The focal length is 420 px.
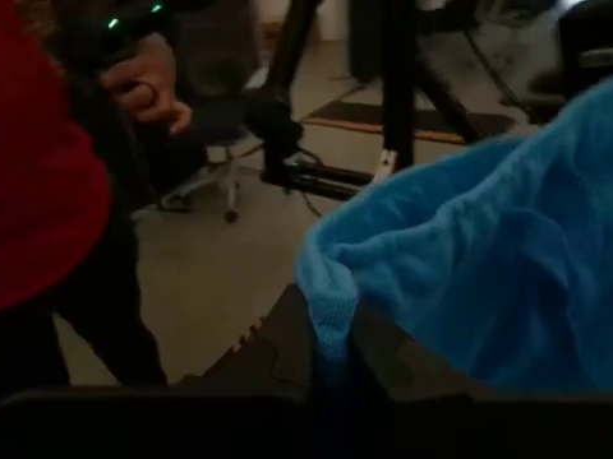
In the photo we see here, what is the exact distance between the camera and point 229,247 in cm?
208.1

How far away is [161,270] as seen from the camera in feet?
6.572

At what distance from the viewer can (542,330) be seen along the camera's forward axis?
16.2 centimetres

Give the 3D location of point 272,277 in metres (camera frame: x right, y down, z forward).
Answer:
(-0.158, 0.217, 1.871)

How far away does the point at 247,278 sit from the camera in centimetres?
188.3

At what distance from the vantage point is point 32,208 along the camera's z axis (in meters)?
0.534

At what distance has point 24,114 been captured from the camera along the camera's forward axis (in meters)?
0.486

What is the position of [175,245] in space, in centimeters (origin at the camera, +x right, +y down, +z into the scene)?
(-70.0, 8.6, 216.1)

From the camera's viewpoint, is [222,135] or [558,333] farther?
[222,135]

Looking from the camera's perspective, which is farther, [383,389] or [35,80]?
[35,80]

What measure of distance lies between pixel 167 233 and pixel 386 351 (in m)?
2.330

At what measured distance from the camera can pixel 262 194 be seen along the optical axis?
247.6cm

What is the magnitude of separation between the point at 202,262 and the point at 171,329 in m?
0.429

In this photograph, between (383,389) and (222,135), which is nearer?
(383,389)

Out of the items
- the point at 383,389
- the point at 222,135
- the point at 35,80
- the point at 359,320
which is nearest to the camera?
the point at 383,389

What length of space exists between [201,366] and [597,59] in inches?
59.33

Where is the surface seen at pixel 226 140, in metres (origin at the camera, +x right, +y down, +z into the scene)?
(-0.422, -0.463, 2.145)

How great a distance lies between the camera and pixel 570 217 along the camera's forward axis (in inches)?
6.56

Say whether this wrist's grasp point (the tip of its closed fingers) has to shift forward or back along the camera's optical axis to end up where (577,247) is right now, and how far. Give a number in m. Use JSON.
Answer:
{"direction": "forward", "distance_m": 0.058}

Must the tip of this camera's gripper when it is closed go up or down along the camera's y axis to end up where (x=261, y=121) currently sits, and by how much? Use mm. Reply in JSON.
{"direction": "up", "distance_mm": 201}

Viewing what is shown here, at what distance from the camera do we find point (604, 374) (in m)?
0.172

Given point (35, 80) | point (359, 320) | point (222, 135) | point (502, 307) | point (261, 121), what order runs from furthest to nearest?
point (222, 135) > point (261, 121) > point (35, 80) > point (502, 307) > point (359, 320)

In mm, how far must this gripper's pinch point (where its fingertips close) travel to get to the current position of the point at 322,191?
640

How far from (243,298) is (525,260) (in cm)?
168.5

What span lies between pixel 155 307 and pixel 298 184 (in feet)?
4.243

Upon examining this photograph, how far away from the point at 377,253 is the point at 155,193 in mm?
2544

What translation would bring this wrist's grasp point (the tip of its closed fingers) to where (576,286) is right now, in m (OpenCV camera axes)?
(0.101, 0.003, 0.056)
